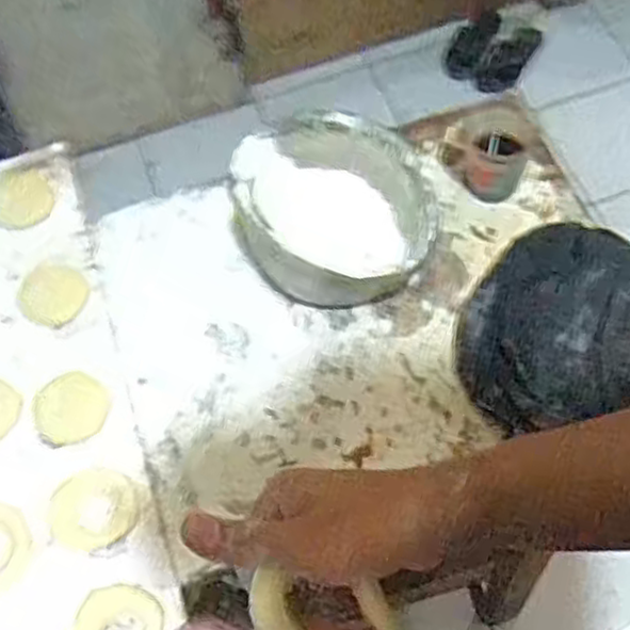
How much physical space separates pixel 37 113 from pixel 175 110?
0.343 metres

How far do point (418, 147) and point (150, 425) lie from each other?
1.330ft

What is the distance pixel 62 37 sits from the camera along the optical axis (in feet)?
6.333

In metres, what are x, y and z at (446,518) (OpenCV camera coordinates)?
(0.063, 0.099, 0.368)

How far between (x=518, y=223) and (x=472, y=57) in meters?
1.610

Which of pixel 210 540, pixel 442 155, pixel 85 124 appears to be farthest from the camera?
pixel 85 124

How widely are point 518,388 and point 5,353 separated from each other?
476mm

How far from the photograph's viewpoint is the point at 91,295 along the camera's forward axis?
30.91 inches

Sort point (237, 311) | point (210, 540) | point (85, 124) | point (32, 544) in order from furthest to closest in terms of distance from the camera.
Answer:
point (85, 124) → point (237, 311) → point (32, 544) → point (210, 540)

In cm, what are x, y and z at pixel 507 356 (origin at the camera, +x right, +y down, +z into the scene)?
(16.4, 3.6, 65.9)

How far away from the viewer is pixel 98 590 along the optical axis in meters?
0.619

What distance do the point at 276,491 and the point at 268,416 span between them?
0.998ft

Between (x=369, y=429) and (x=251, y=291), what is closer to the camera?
(x=369, y=429)

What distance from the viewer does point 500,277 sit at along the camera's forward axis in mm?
702

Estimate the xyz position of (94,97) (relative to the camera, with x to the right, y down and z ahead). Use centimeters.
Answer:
(-55.5, -54.1, 209.0)

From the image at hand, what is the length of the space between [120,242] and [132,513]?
0.288 metres

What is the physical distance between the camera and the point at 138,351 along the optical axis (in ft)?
2.455

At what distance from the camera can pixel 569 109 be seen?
2122 mm

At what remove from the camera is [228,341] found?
0.741 meters

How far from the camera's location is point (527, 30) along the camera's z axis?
7.538 feet

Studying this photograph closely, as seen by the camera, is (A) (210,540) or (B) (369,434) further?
(B) (369,434)

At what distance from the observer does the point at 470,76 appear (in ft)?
7.385

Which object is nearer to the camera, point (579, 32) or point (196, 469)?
point (196, 469)
